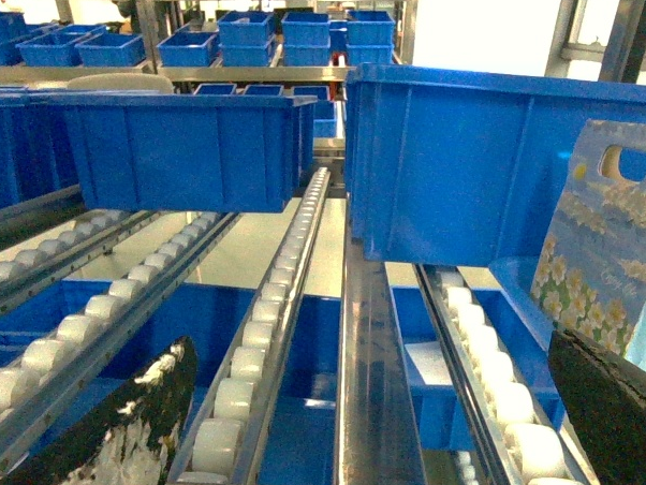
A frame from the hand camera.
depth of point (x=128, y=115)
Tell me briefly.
Depth: 0.615 m.
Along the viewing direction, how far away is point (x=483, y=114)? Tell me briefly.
Close to 0.354 m.
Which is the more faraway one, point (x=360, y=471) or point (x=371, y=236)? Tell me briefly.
Farther: point (x=371, y=236)
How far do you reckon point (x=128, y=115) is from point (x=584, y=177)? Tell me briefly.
Straight line: 0.571 m.
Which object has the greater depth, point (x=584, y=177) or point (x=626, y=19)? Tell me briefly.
Point (x=626, y=19), by depth.
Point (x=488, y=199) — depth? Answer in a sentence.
It's roughly 0.382 m from the lens.
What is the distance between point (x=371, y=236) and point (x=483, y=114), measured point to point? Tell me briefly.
Roughly 0.141 m.
